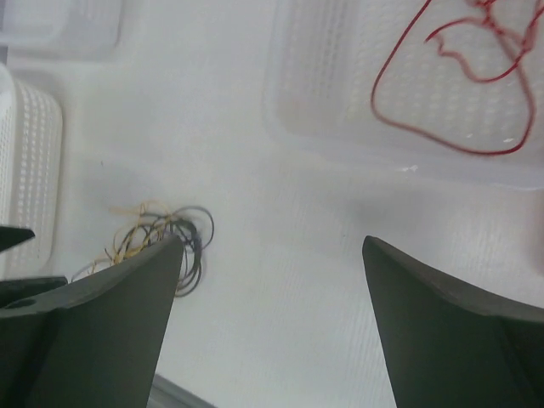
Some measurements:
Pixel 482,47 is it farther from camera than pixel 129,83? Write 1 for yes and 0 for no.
0

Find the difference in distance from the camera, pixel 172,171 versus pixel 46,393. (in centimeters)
about 39.6cm

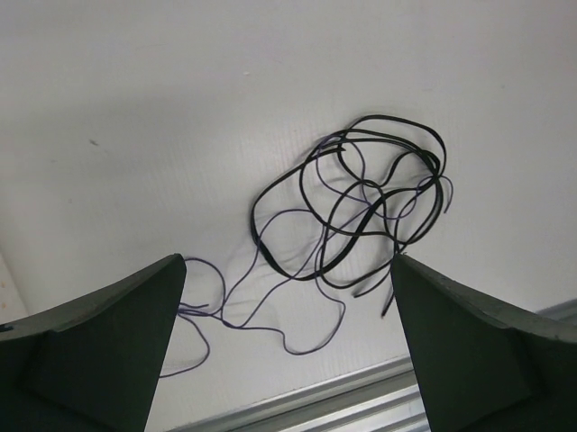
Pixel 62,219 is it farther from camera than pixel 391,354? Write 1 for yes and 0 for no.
0

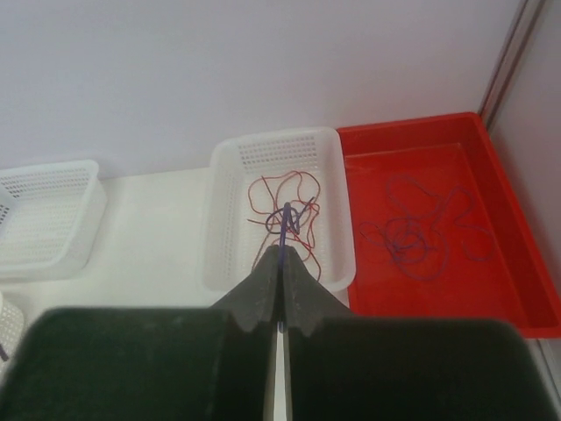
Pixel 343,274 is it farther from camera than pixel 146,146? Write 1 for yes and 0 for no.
0

